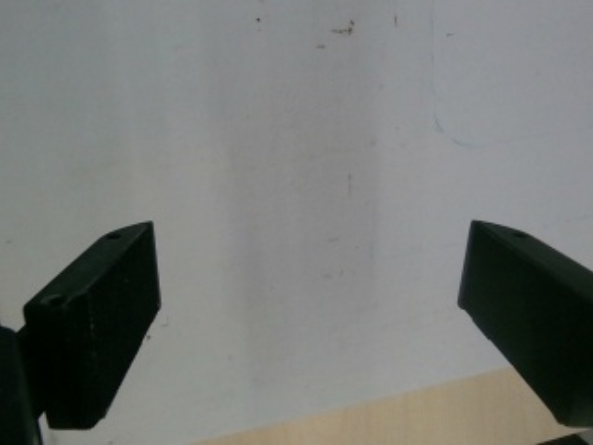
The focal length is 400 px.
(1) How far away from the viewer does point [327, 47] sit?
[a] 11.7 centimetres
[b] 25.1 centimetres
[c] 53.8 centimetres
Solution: [b] 25.1 centimetres
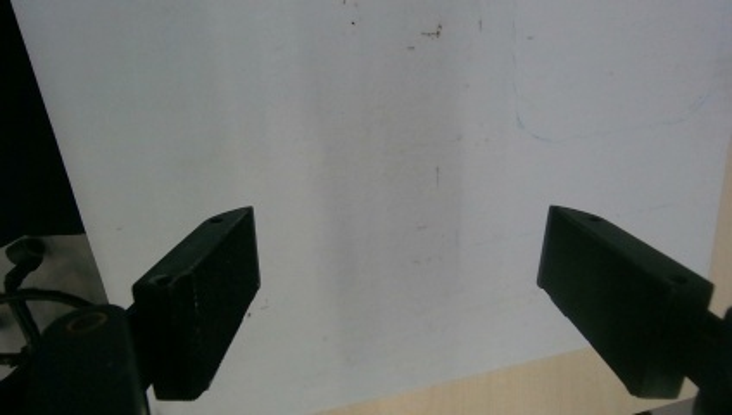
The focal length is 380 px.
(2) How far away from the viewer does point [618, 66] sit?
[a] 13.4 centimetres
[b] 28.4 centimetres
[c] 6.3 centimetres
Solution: [b] 28.4 centimetres
